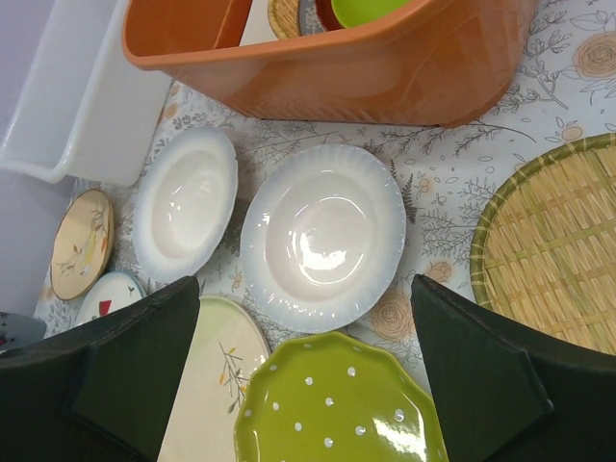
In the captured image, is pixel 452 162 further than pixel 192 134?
No

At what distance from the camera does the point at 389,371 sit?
30.8 centimetres

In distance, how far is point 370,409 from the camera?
1.021 feet

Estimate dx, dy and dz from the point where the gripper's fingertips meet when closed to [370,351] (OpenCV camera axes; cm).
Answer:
(5.2, 7.7, 16.1)

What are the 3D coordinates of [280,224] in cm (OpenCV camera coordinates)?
(-3.0, -1.1, 40.4)

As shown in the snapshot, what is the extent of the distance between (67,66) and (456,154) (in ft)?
2.494

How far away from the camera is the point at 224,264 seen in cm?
46.9

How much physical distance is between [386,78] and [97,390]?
0.248 meters

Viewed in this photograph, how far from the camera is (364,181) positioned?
34.6 centimetres

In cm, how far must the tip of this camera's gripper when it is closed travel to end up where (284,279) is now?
23.5

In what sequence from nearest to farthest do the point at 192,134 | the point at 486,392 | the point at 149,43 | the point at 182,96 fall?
the point at 486,392, the point at 149,43, the point at 192,134, the point at 182,96

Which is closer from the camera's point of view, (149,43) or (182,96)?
(149,43)

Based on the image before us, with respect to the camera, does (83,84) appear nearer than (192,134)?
No

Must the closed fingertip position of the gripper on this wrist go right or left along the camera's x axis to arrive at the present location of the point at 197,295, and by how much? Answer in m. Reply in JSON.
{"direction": "left", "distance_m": 0.042}

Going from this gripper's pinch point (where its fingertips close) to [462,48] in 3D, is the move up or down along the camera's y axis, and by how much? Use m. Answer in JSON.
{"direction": "up", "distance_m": 0.136}

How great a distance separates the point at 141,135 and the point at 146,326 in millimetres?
588

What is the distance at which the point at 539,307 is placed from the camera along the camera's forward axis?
0.262 m

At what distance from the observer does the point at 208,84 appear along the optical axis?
0.372 meters

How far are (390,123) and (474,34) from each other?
0.427ft

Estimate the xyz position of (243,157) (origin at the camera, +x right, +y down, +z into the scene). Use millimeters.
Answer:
(-85, -102, 495)

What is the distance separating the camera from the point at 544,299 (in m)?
0.262

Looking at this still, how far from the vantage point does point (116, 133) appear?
56.7 centimetres

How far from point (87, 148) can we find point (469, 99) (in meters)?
0.498

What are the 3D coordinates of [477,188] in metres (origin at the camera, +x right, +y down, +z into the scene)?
(0.143, -0.040, 0.317)

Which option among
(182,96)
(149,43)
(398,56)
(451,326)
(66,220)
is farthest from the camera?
(66,220)

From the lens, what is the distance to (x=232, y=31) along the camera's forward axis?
1.583 ft

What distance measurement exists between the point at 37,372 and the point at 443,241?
1.012 feet
